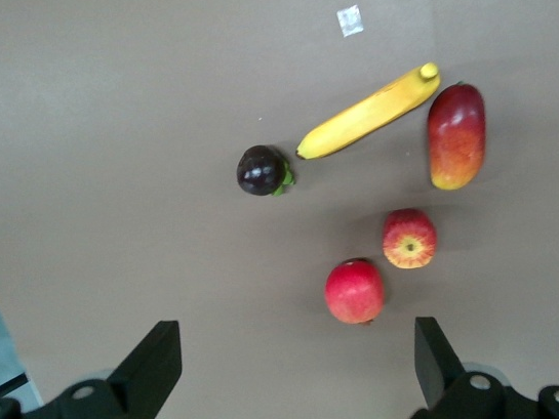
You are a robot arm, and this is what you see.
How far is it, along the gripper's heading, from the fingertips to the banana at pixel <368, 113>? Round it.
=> Approx. 30 centimetres.
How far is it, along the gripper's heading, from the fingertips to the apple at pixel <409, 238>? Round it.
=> Approx. 29 centimetres.
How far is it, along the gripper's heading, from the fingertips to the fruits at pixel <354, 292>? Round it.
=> Approx. 31 centimetres.
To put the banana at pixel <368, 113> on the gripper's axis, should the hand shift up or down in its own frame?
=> Up.
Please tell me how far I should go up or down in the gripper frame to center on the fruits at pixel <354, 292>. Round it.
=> Down by 11 centimetres.
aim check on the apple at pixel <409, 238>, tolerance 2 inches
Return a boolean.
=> False
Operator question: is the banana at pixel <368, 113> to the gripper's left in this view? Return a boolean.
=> False
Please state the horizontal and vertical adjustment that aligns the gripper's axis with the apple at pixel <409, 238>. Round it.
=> Right by 11 centimetres, then down by 3 centimetres.
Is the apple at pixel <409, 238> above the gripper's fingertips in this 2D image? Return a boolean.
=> True.
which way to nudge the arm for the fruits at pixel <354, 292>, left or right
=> Right.
